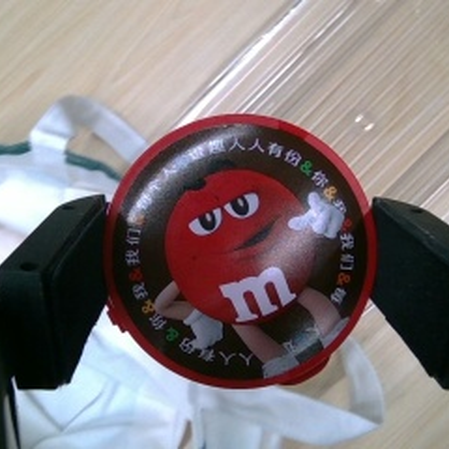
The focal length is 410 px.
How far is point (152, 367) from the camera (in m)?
0.300
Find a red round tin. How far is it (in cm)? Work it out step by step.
Position in the image: (240, 246)
Edges: (240, 115), (240, 386)
Size in the image = 386 - 115 = 271 px
Actual size: about 5.8 cm
Distance from the camera = focal length * actual size / size in the image = 410 * 5.8 / 271 = 8.8 cm
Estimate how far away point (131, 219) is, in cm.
9.0
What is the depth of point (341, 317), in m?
0.087
